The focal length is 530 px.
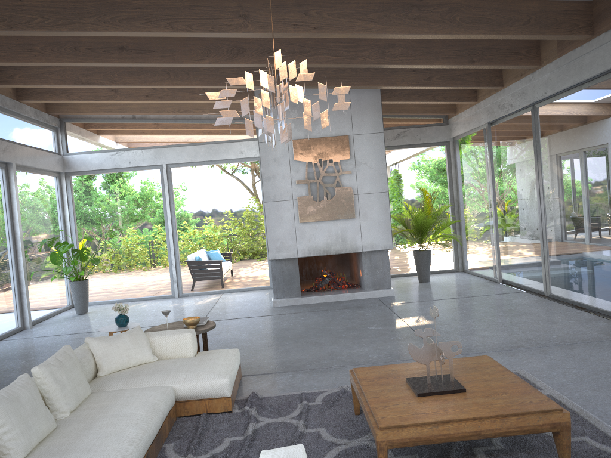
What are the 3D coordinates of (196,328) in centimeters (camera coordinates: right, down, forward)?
(-109, 100, 528)

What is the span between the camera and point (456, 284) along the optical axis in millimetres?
9346

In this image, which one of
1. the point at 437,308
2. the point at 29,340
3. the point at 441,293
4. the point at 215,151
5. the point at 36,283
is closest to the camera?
the point at 437,308

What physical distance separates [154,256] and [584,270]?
7663 millimetres

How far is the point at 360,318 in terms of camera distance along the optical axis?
7.16m

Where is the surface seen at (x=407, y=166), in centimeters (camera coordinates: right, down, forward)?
(208, -127, 1081)

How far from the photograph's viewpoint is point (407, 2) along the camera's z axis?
18.4ft

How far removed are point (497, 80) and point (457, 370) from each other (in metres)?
5.79

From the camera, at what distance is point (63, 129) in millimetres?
10442

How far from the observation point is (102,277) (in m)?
10.6

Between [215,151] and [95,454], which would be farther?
[215,151]

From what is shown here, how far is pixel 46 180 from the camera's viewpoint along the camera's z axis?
32.5 feet

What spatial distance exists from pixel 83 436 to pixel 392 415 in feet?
5.89

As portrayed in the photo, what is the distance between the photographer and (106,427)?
10.5 ft

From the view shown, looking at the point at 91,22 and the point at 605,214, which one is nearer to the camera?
the point at 91,22

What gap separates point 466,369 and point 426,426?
0.94 m

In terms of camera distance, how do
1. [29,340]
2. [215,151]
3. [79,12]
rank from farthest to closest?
1. [215,151]
2. [29,340]
3. [79,12]

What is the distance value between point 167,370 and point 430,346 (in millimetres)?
2214

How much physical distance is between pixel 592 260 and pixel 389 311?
8.68 ft

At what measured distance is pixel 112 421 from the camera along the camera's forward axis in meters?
3.30

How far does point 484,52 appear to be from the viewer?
6836 millimetres

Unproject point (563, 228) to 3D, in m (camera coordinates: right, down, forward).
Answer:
(3.41, 0.00, 6.99)

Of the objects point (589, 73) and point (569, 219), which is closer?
point (589, 73)
